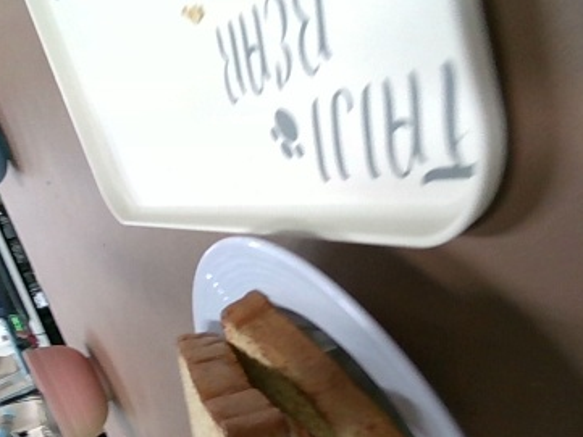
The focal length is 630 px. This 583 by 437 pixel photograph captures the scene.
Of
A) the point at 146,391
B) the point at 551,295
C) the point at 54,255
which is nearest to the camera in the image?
the point at 551,295

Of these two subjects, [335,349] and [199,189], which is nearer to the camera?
[335,349]

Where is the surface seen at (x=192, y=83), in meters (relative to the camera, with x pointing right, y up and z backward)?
(-0.045, 0.062, -0.296)

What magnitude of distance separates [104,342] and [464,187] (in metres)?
0.821

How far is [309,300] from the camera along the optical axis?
0.684 ft

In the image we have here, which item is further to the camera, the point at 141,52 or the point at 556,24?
the point at 141,52

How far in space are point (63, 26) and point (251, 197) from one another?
0.236 meters

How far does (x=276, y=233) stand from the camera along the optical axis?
25.6 centimetres

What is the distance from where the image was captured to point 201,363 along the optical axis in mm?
231

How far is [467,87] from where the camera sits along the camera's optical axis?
0.508 feet

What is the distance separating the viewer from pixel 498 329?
0.599ft

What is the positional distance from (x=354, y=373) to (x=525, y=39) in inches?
4.82

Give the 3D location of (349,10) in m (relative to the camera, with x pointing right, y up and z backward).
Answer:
(0.017, 0.060, -0.188)

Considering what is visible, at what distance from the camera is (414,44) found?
170 millimetres

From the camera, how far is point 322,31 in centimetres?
20.1

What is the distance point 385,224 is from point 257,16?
90mm

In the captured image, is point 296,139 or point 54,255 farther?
point 54,255

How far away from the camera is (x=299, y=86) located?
0.224m

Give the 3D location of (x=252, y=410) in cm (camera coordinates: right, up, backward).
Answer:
(-1.2, -6.0, -19.0)

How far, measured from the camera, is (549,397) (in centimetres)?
17.3

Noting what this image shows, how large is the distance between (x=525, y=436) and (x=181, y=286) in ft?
0.978

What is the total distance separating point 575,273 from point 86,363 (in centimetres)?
101.8

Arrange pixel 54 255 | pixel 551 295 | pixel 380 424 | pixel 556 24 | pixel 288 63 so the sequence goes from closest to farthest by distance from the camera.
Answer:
pixel 556 24, pixel 551 295, pixel 380 424, pixel 288 63, pixel 54 255
